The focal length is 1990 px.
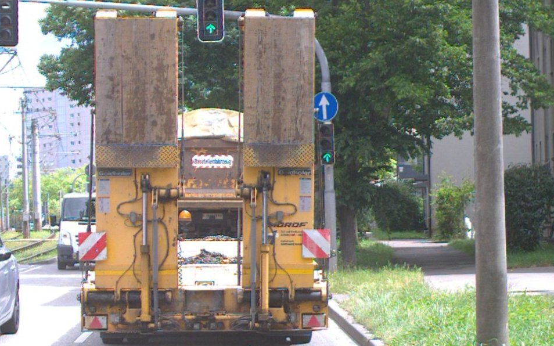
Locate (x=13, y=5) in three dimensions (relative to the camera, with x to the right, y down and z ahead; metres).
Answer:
(-5.29, -3.34, 39.90)

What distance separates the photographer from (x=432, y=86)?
1562 inches

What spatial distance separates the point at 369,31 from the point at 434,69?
5.98 feet

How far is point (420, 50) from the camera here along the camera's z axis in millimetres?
39852

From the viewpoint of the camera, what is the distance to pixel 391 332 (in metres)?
21.7

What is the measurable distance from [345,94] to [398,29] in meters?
1.92

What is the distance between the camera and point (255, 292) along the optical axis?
780 inches

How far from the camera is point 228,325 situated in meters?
19.8

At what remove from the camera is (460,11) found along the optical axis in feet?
130

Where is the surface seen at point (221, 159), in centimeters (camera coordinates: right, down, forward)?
(-86, -21, 3085)

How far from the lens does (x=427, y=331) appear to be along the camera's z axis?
64.8 feet

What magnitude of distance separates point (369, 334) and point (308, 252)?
396cm

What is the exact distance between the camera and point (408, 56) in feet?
131

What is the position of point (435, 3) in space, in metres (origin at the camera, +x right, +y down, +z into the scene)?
(3.12, -3.31, 39.32)

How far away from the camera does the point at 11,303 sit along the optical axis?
21.9m
